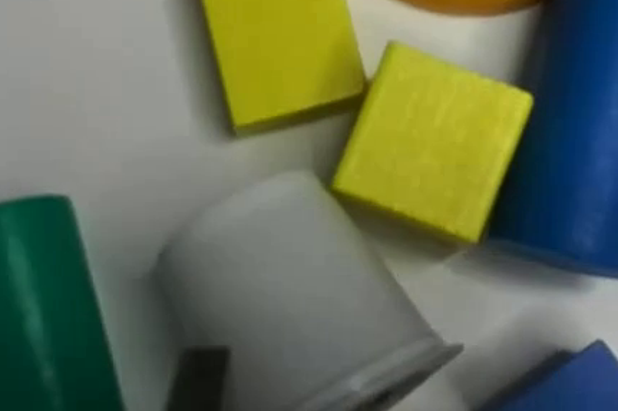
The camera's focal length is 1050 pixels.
Which direction in the image, down or up, should the yellow cube seen at column 433, row 143 be moved toward the green cylinder?
=> Down
To bring the grey coffee pod to the green cylinder, should the robot move it toward the left or the right side of the image?
=> Left
To get the yellow cube seen at column 433, row 143 over to the green cylinder, would it have to go right or left in the image?
=> Left
Is the yellow cube seen at column 433, row 143 too wide for gripper fingers that max out at 2.1 centimetres?
=> Yes
